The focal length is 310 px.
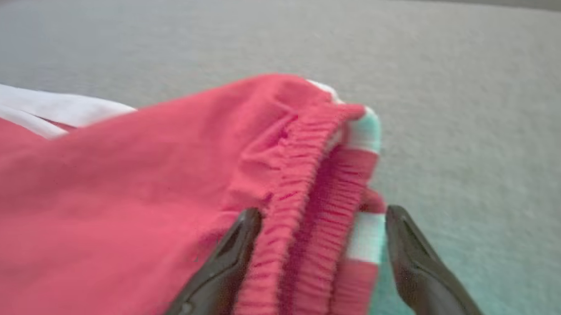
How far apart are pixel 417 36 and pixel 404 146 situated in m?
0.102

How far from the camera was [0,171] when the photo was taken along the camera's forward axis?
145mm

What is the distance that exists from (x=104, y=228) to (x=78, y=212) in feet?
0.057

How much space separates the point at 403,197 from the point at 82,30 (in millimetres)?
314

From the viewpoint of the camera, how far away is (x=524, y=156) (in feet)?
0.420

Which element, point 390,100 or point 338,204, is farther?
point 390,100

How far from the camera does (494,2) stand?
1.099 feet

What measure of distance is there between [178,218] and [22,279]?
0.198ft

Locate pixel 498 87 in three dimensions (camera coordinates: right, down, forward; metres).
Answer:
(0.119, -0.039, 0.159)

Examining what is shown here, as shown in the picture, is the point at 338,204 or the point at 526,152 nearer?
the point at 338,204

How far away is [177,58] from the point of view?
0.766ft

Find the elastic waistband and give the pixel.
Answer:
[318, 192]

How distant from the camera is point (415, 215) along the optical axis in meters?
0.121

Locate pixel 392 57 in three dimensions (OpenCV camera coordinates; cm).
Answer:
(7.0, -6.2, 19.3)

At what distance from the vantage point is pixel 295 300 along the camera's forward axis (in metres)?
0.088

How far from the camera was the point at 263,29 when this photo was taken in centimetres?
24.3

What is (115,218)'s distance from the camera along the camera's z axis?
0.428ft

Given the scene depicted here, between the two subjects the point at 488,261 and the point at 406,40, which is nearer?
the point at 488,261
